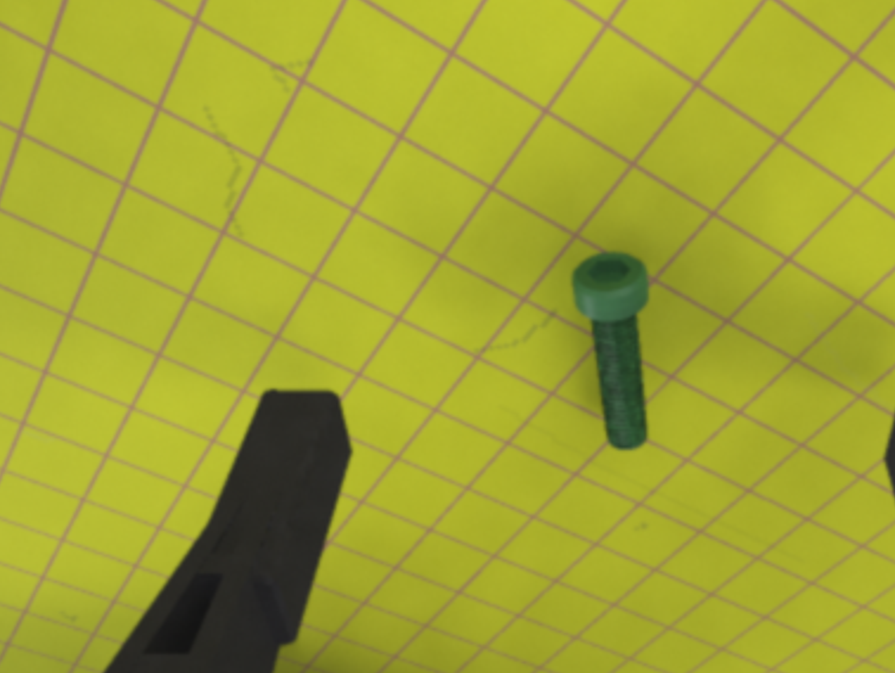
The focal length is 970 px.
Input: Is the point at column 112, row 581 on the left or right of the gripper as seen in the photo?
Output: left
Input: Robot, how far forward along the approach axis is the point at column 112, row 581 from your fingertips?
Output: 0.4 in
